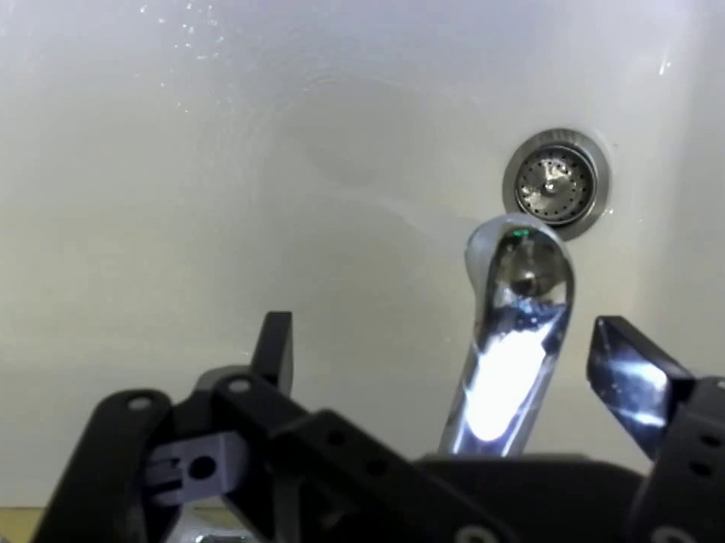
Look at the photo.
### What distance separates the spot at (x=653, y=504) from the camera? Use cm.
7.7 cm.

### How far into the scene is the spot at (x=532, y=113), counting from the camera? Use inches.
Approximately 21.2 in.

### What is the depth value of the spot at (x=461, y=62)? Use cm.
I'd estimate 51.7 cm.

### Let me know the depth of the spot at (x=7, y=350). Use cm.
The depth is 47.7 cm.

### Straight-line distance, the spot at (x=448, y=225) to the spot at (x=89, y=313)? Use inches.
About 13.6 in apart.

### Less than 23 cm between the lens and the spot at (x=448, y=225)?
No.

